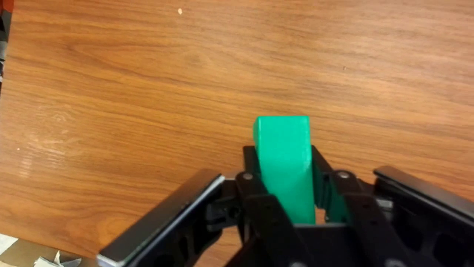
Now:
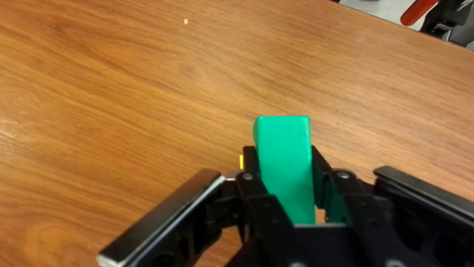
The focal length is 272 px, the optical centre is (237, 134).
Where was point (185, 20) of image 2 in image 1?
[179, 10]
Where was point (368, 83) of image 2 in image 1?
[373, 32]
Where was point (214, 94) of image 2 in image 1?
[223, 78]
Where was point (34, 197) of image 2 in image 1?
[95, 199]
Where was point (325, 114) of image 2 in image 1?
[333, 73]
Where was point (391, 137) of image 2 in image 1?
[404, 82]
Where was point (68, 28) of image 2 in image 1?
[78, 46]
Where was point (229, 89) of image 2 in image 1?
[235, 70]
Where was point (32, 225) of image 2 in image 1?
[100, 221]
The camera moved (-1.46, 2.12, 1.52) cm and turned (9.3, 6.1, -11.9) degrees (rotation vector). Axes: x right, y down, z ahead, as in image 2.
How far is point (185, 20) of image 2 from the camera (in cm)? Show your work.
Same point in image 1: (179, 10)
Lens distortion: small
Corrected for the turn = (179, 10) rotated by (-9.3, -6.1, 11.9) degrees = (174, 46)
Parallax in y = 46 - 20 = 26 px
Pixels from centre = 46 - 134 = -88 px
Depth = (focal length * move down - pixels from centre * move ahead) / parallax = (272 * 2.12 - (-88) * 1.52) / 26 = (576.64 - (-133.76)) / 26 = 710.4 / 26 = 27.3 cm
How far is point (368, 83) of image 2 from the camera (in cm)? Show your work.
Same point in image 1: (373, 32)
Lens distortion: small
Corrected for the turn = (373, 32) rotated by (-9.3, -6.1, 11.9) degrees = (346, 107)
Parallax in y = 107 - 83 = 24 px
Pixels from centre = 107 - 134 = -27 px
Depth = (focal length * move down - pixels from centre * move ahead) / parallax = (272 * 2.12 - (-27) * 1.52) / 24 = (576.64 - (-41.04)) / 24 = 617.68 / 24 = 25.7 cm
